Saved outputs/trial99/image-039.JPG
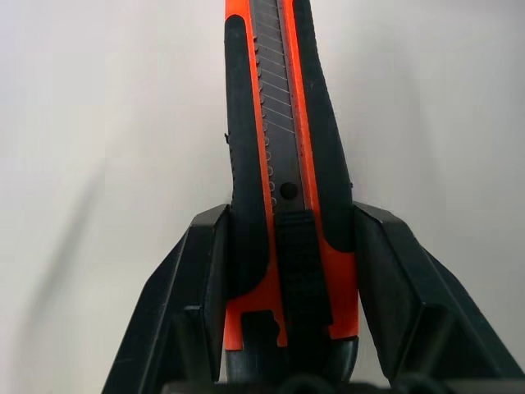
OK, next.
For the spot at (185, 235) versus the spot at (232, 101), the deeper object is the spot at (232, 101).
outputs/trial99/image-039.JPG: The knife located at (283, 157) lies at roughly 9.4 centimeters from the camera.
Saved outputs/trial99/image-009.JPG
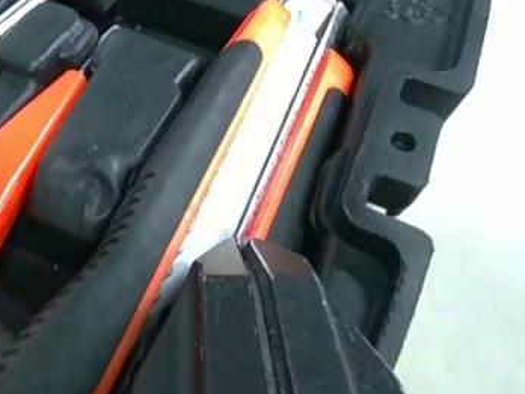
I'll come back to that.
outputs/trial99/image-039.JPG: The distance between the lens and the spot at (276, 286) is 8.4 centimeters.
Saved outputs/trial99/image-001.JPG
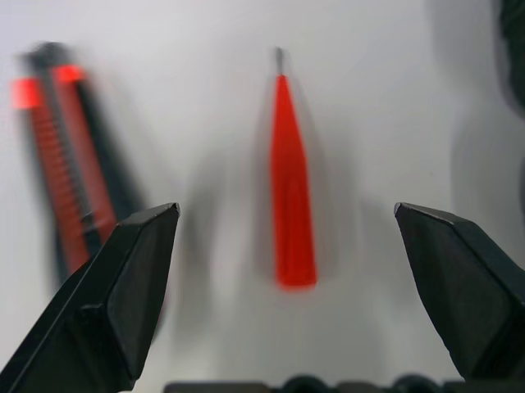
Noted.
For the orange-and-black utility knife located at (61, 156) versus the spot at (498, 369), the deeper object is the orange-and-black utility knife located at (61, 156).
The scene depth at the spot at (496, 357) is 6.3 centimeters.
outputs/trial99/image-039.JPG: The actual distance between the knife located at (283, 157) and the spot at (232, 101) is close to 2.3 centimeters.
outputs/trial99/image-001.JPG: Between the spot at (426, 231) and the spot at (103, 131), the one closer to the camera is the spot at (426, 231).
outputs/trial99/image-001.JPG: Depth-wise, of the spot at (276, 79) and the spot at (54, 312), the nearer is the spot at (54, 312).
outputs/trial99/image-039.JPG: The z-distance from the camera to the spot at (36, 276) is 11.6 centimeters.
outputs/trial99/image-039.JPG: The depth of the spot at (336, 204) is 8.9 centimeters.
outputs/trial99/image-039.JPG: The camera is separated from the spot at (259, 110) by 9.8 centimeters.
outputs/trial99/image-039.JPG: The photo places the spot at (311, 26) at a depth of 10.5 centimeters.
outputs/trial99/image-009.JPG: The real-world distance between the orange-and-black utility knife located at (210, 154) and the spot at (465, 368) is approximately 6.4 centimeters.
